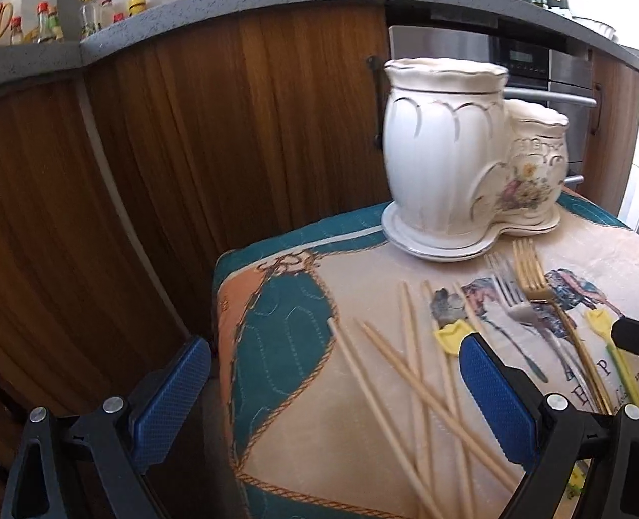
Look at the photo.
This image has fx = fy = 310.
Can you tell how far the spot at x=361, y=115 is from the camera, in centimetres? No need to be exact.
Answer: 44 centimetres
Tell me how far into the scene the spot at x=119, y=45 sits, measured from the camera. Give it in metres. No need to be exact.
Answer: 0.28 metres
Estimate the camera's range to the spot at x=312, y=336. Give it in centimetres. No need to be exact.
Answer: 20 centimetres
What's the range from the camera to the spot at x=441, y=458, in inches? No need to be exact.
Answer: 5 inches
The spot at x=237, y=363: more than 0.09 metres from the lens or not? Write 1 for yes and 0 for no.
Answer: 1
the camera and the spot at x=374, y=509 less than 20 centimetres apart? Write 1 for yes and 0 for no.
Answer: 1
